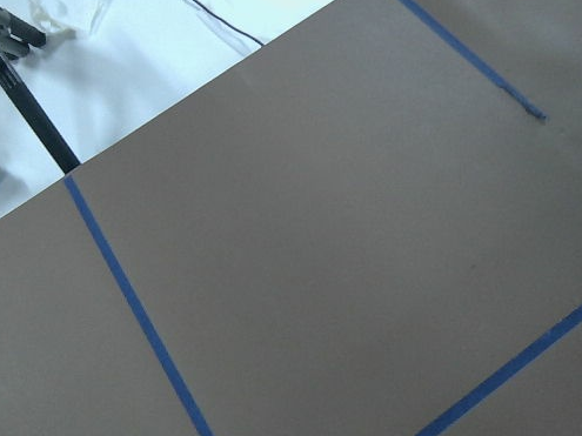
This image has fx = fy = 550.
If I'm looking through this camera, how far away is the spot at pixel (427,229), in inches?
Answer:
approx. 18.6in
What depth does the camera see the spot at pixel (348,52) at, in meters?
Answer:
approx. 0.558m
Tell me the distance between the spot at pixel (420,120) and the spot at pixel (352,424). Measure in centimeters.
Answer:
approx. 27.9cm
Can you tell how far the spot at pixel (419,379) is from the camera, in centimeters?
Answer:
approx. 42.7cm
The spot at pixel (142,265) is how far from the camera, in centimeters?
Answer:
approx. 49.9cm
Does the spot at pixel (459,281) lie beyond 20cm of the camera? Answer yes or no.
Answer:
yes
